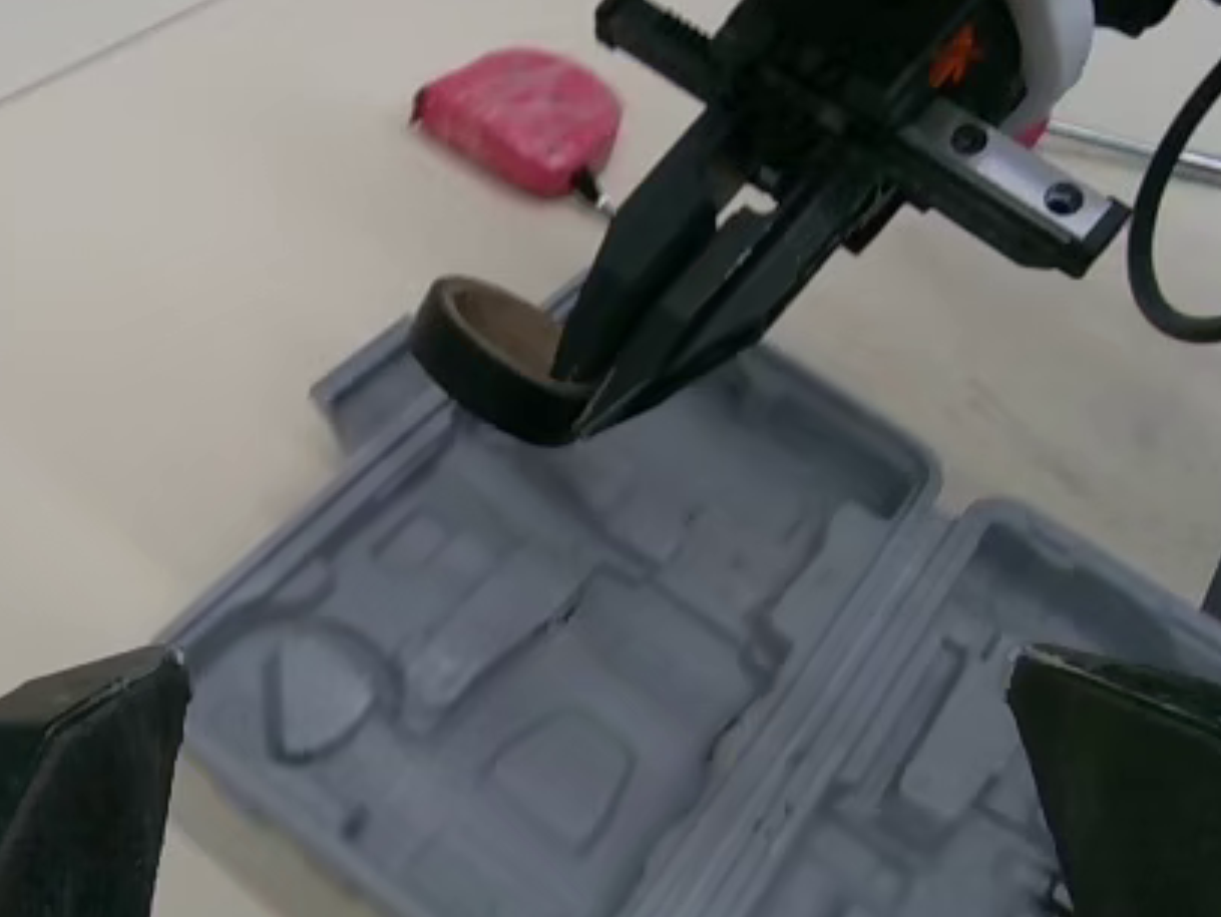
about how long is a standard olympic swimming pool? an olympic swimming pool is 50 metres long.
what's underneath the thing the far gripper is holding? an open plastic case
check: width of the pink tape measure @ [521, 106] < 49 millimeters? no
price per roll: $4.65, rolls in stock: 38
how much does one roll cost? one roll costs $4.65.
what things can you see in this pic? tape measure, roll of tape, open case, robot grippers, metal rod
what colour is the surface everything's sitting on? it's a cream or beige colour.
